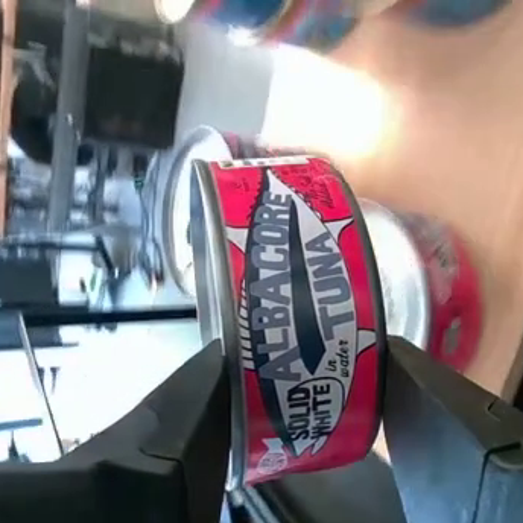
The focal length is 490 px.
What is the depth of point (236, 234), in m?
0.095
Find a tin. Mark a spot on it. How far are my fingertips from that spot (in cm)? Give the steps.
Where the fingertips would meet: pixel (306, 364), depth: about 11.0 cm
Tin: pixel (289, 295), depth: about 9.3 cm
Forward = object depth - fingertip depth = 9.3 - 11.0 = -1.7 cm
Right of the fingertips: about -0.5 cm
Down from the fingertips: about -1.6 cm
Distance = sqrt(forward^2 + right^2 + down^2) = sqrt((-1.7)^2 + (-0.5)^2 + (-1.6)^2) = 2.4 cm
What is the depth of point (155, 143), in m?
2.702
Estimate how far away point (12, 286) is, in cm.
332.3
